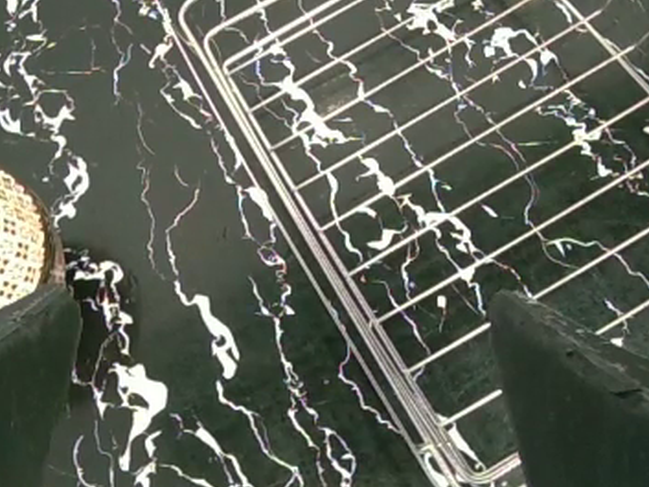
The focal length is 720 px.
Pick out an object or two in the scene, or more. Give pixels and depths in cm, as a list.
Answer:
- rack (530, 90): 43.1 cm

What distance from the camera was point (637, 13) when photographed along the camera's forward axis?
1.440ft

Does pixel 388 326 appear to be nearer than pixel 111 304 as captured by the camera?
Yes

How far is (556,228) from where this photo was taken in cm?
40.0

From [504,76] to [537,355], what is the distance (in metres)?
0.344

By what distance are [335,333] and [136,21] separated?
0.268 metres

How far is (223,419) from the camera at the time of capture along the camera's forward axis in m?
0.390

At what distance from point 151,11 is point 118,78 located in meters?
0.057

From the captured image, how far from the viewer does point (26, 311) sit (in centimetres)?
12.0

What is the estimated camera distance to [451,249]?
40.5 cm

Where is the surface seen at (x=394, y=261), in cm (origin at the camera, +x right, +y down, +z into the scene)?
(3.9, 1.0, 40.7)

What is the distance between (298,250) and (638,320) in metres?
0.185

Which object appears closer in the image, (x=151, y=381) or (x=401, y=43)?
(x=151, y=381)

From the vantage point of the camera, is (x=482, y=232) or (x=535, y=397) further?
(x=482, y=232)

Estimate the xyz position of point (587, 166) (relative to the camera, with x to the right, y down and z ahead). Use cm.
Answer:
(14.8, -4.4, 41.0)

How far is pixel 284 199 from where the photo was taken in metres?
0.421

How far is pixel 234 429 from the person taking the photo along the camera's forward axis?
0.387 metres

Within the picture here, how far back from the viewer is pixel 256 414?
388 mm
